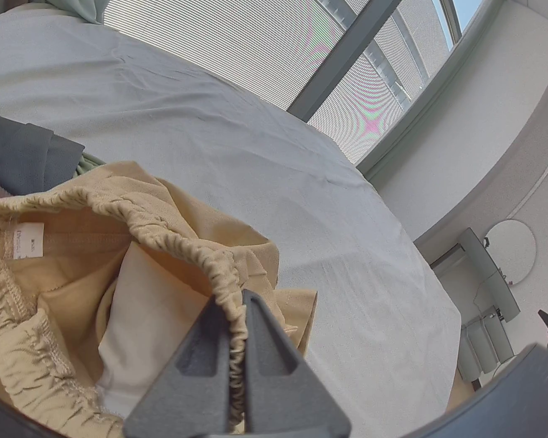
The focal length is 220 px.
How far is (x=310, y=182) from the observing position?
633mm

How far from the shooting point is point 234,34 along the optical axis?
2.760 ft

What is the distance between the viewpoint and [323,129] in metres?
1.574

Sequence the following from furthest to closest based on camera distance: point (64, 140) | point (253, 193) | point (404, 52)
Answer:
1. point (404, 52)
2. point (253, 193)
3. point (64, 140)

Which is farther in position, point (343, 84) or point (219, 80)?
point (343, 84)

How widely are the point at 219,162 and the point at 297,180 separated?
249 mm

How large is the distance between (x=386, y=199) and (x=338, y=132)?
2.749 ft

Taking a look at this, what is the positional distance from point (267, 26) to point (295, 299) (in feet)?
4.222

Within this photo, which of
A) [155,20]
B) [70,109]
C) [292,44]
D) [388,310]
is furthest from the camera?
[292,44]

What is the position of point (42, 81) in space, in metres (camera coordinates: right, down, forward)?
(-0.360, -0.205, 0.171)

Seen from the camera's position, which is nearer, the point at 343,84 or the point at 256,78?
the point at 256,78

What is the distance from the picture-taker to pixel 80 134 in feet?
0.636

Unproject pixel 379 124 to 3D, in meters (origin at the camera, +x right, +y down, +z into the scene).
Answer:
(1.005, -0.823, 1.809)

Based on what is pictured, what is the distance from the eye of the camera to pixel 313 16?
3.022 feet

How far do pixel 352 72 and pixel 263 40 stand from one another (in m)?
0.674

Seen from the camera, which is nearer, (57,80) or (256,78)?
(57,80)

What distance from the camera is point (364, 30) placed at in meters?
1.012

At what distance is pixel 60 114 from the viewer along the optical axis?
178mm

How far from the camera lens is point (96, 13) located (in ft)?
1.340

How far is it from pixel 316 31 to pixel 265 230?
4.391ft

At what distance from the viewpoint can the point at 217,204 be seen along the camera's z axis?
308 millimetres

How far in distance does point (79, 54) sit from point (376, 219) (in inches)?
43.49

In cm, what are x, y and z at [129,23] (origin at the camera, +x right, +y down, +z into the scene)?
(-59.7, -83.7, 55.5)
